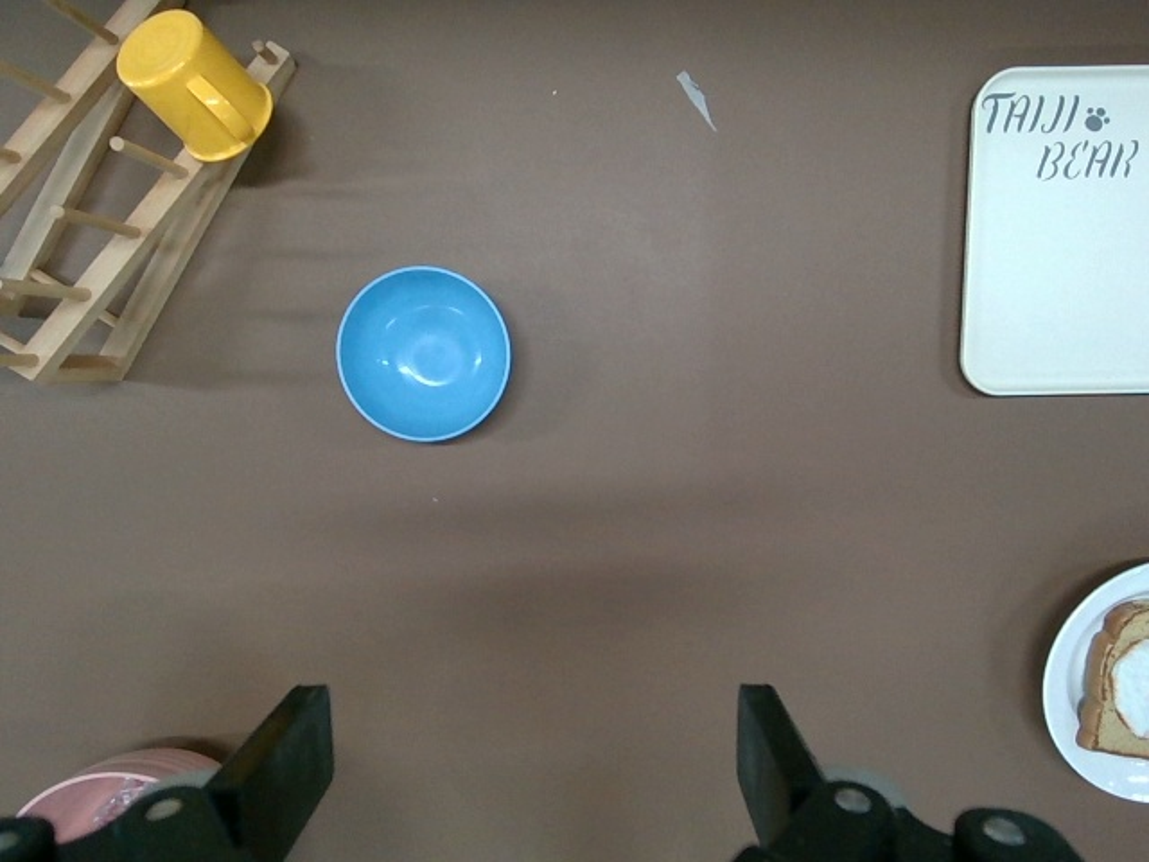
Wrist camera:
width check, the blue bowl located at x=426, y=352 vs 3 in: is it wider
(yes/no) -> yes
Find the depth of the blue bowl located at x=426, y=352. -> roughly 0.573 m
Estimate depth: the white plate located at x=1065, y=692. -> roughly 0.609 m
